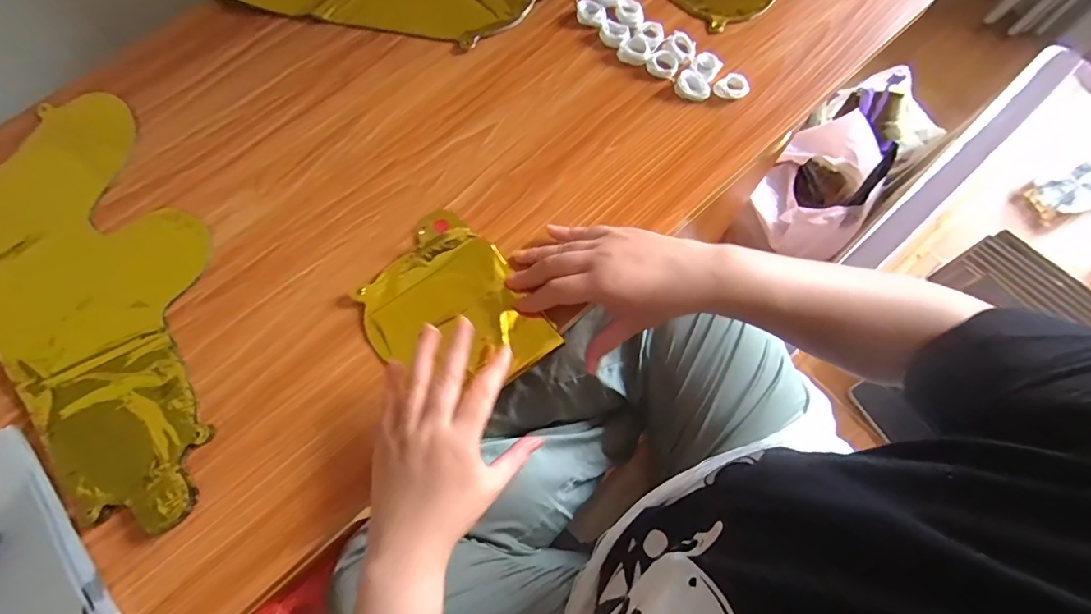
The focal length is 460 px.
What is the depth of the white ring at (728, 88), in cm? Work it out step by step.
Edge pixels: (711, 87), (750, 87)
True size ≈ 3.9 cm
Apparent size = 750 - 711 = 39 px
Distance = focal length · true size / apparent size = 460 · 3.9 / 39 = 46.0 cm
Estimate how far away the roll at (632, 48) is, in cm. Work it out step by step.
Edge pixels: (616, 51), (652, 51)
True size ≈ 3.7 cm
Apparent size = 652 - 616 = 36 px
Distance = focal length · true size / apparent size = 460 · 3.7 / 36 = 47.3 cm
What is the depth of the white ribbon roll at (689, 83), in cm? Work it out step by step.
Edge pixels: (673, 87), (710, 87)
True size ≈ 3.7 cm
Apparent size = 710 - 673 = 37 px
Distance = focal length · true size / apparent size = 460 · 3.7 / 37 = 46.0 cm
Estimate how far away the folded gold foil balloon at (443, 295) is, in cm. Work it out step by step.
Edge pixels: (421, 220), (530, 367)
True size ≈ 15.9 cm
Apparent size = √((530 - 421)² + (367 - 220)²) = 183 px
Distance = focal length · true size / apparent size = 460 · 15.9 / 183 = 40.0 cm
